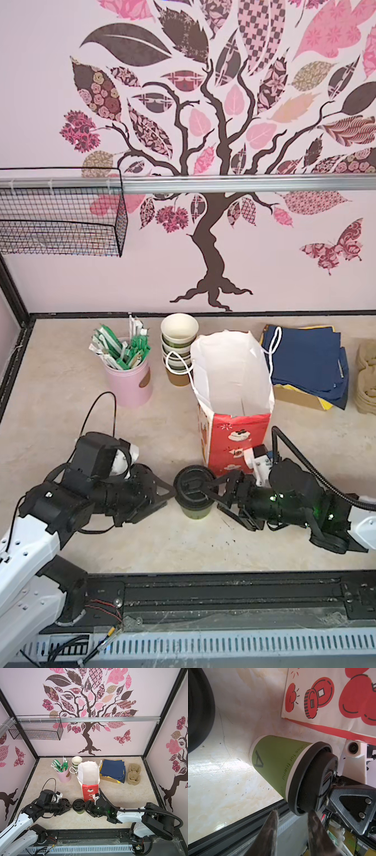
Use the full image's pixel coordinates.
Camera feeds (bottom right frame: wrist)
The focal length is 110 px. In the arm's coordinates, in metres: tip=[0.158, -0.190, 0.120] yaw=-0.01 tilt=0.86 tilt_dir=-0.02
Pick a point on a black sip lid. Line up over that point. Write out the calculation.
Black sip lid: at (309, 778)
Going straight down, the gripper lands at: (233, 769)
Offset right in the picture ~ 0.028 m
Offset up in the picture ~ 0.025 m (measured in the arm's xy plane; from this camera angle, the point appears below the landing spot)
Picture right, in the arm's axes = (cos(yaw), sin(yaw)) = (cos(-0.01), sin(-0.01)) = (1.000, -0.010)
Picture up, in the arm's axes = (-sin(yaw), cos(yaw)) = (0.010, 1.000)
Move = offset right * picture right + offset up * picture up = 0.028 * (1.000, -0.010) + 0.025 * (0.010, 1.000) = (0.028, 0.025) m
New position = tip + move = (0.158, -0.190) + (0.028, 0.025) = (0.186, -0.165) m
Distance to move = sqrt(0.028**2 + 0.025**2) = 0.038 m
Lined up already (within 0.02 m)? 0.038 >= 0.02, so no
